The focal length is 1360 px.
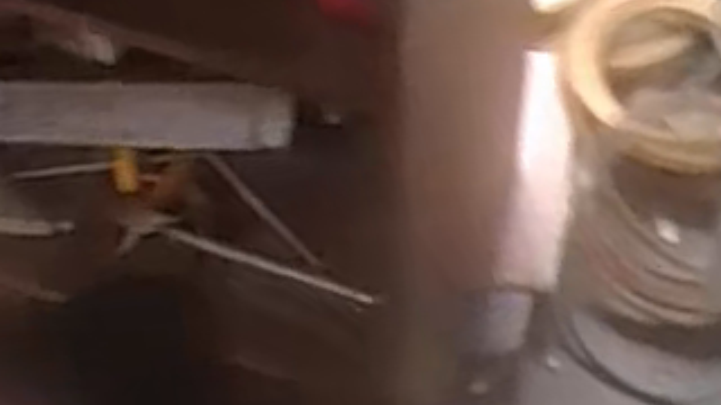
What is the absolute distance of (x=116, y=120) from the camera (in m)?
1.379

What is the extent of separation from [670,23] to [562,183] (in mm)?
271

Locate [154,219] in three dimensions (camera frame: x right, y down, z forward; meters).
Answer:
(-0.214, 0.018, 1.409)

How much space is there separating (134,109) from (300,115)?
0.559ft

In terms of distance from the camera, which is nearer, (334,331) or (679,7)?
(334,331)

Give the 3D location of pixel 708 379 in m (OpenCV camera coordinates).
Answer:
(0.355, 0.180, 1.385)

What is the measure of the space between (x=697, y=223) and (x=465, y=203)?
0.268 meters

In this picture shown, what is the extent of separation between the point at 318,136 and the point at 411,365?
26.3cm

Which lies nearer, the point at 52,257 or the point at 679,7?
the point at 52,257

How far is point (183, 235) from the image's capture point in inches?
55.34

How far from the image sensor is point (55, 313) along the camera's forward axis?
1.437m

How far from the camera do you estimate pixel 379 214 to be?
141.9cm

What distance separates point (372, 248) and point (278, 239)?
0.099m

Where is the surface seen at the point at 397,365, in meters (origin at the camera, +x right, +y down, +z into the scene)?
(0.038, 0.167, 1.386)

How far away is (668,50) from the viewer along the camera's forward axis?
5.293ft

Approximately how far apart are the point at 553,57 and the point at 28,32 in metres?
0.600

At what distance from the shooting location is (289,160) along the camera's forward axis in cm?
145.6

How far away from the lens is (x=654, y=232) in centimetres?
148.9

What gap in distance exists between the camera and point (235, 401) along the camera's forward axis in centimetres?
140.3

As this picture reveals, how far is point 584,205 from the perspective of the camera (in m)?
1.485
